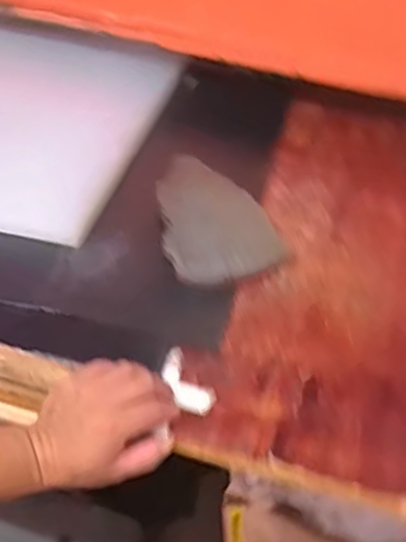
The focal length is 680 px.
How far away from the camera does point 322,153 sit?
891mm

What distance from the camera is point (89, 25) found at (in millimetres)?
1042

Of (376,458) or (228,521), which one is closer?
(376,458)

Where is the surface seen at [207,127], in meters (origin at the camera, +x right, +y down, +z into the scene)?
(0.007, -0.233, 1.092)

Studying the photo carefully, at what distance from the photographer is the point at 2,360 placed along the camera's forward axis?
0.581 m

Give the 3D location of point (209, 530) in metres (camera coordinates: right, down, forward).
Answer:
(0.015, 0.600, 1.600)

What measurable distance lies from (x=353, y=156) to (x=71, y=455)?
1.856 ft

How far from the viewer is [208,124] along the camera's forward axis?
3.547 ft

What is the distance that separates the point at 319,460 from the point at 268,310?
0.593 feet

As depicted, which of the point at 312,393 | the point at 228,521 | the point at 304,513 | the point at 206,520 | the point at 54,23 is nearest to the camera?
the point at 312,393

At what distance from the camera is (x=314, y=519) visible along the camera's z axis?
119.8 cm

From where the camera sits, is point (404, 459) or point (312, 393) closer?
point (404, 459)

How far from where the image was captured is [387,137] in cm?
92.8

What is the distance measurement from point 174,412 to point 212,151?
63.1 cm

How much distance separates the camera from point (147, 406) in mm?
543

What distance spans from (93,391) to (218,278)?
7.63 inches

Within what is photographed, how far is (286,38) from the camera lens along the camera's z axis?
983 millimetres

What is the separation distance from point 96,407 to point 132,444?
5.4cm

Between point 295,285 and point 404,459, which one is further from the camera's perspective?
point 295,285

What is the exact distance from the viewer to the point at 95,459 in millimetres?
514

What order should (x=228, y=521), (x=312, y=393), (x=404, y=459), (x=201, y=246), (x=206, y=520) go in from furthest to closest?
(x=206, y=520) > (x=228, y=521) > (x=201, y=246) > (x=312, y=393) > (x=404, y=459)

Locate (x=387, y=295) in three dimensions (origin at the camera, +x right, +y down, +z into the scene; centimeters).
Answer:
(19.3, 2.5, 70.9)

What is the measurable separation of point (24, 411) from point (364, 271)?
37.7 cm
